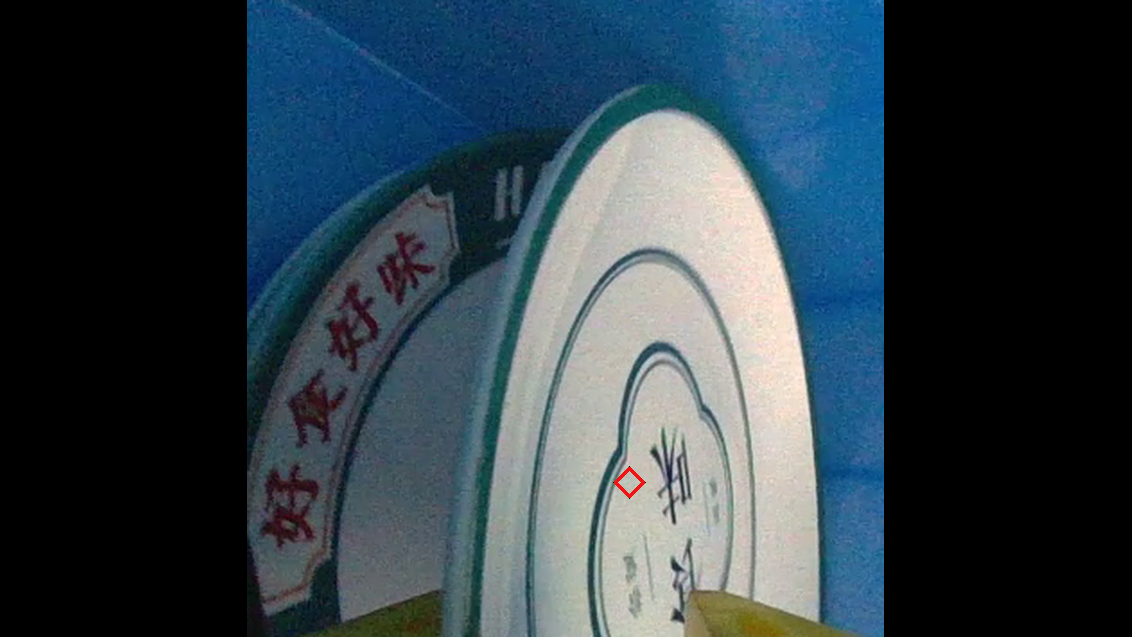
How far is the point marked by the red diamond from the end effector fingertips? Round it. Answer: Distance from the fingertips to the point marked by the red diamond: 0.04 meters.
